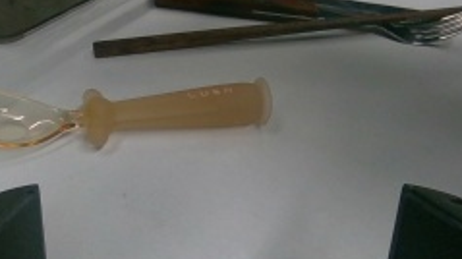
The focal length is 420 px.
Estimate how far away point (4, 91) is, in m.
0.19
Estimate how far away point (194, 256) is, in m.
0.15
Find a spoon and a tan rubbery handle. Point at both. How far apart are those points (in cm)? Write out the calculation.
Spoon: pixel (0, 118), depth: about 17.7 cm
Tan rubbery handle: pixel (232, 105), depth: about 18.4 cm
Gap in the image plane: about 9.9 cm
Depth gap = 18.4 - 17.7 = 0.7 cm
Total distance = sqrt(gap in the image plane^2 + depth gap^2) = sqrt(9.9^2 + 0.7^2) = 9.9 cm
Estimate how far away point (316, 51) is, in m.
0.24
